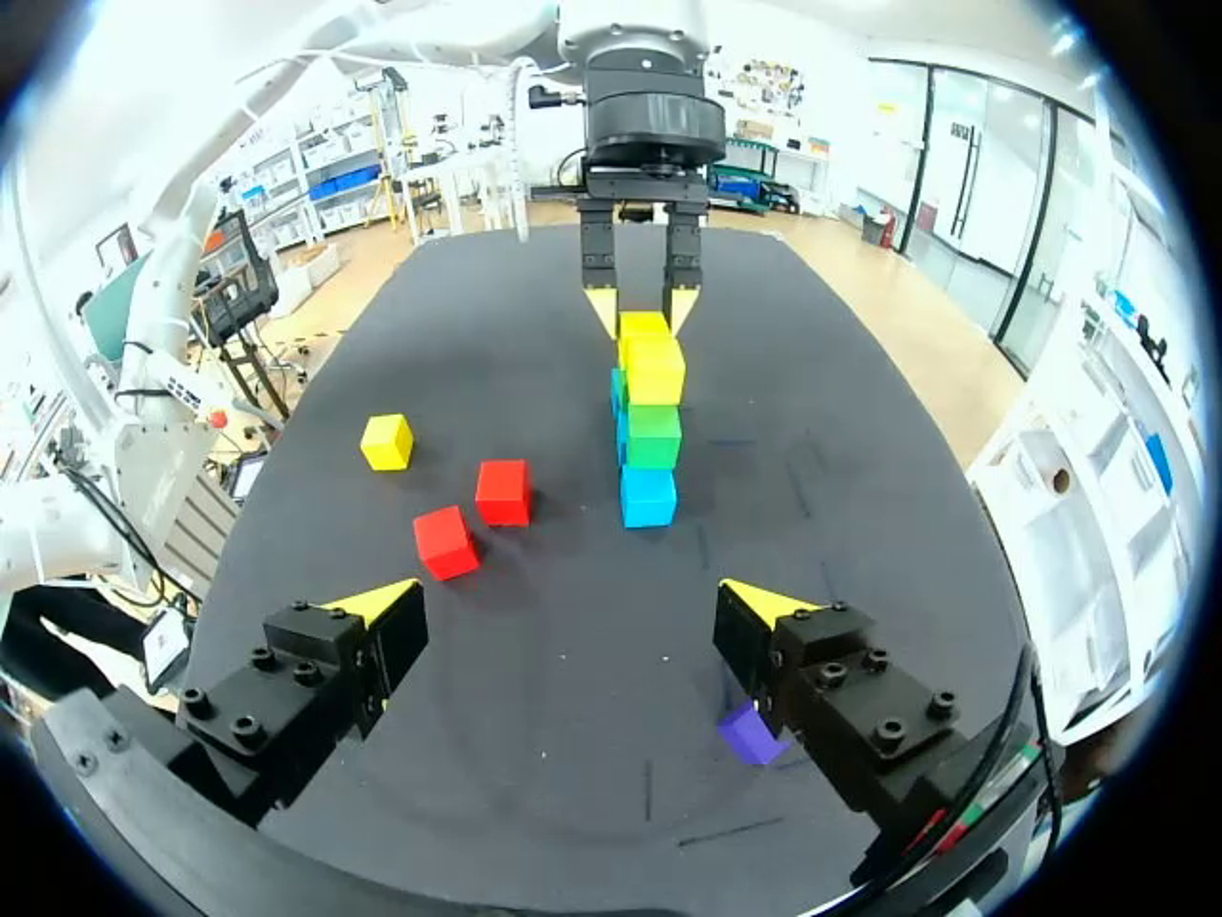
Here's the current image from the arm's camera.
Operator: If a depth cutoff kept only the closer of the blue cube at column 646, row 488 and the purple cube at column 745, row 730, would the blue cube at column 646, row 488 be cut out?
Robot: yes
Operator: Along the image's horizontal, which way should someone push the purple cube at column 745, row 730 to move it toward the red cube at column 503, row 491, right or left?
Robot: left
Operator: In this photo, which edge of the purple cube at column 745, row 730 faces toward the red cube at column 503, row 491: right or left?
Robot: left
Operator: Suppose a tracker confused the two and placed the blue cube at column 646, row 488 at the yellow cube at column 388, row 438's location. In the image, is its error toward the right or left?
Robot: left
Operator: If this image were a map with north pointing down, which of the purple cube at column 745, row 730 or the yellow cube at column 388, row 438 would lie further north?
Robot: the purple cube
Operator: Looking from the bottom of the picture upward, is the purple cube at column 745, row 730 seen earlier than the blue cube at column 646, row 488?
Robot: yes
